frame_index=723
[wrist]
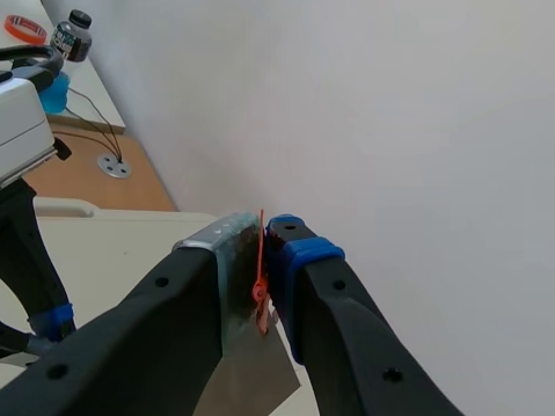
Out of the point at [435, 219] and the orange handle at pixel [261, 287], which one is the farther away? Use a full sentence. For the point at [435, 219] versus the orange handle at pixel [261, 287], the deeper object is the point at [435, 219].
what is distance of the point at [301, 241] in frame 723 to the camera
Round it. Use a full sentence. In camera coordinates, the point at [301, 241] in frame 723 has a depth of 11 centimetres.
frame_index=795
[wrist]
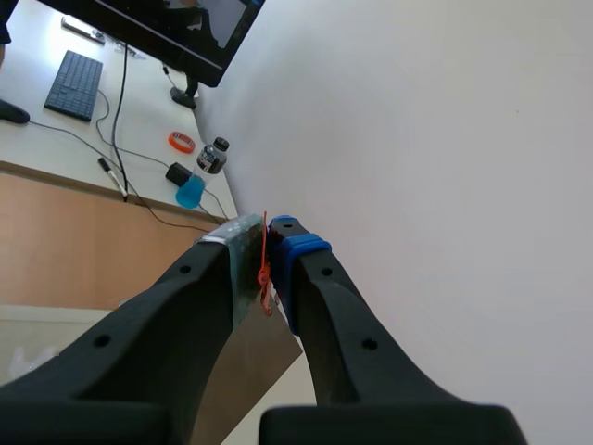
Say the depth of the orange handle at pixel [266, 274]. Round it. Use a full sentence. Relative to the camera, the orange handle at pixel [266, 274] sits at a depth of 12 centimetres.
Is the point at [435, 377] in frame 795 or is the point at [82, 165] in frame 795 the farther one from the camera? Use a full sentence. Between the point at [435, 377] in frame 795 and the point at [82, 165] in frame 795, the object deeper in the scene is the point at [82, 165] in frame 795.
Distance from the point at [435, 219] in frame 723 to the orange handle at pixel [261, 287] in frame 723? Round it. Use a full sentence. A straight line from the orange handle at pixel [261, 287] in frame 723 to the point at [435, 219] in frame 723 would be 56 centimetres long.
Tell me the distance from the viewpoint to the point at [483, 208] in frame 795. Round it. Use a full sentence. By my estimate, the point at [483, 208] in frame 795 is 61 centimetres from the camera.
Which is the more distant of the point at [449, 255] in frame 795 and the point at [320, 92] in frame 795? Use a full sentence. Of the two, the point at [449, 255] in frame 795 and the point at [320, 92] in frame 795, the farther is the point at [320, 92] in frame 795.
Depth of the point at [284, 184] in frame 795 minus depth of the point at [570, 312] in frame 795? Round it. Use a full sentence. The point at [284, 184] in frame 795 sits deeper in the scene than the point at [570, 312] in frame 795, by 53 centimetres.
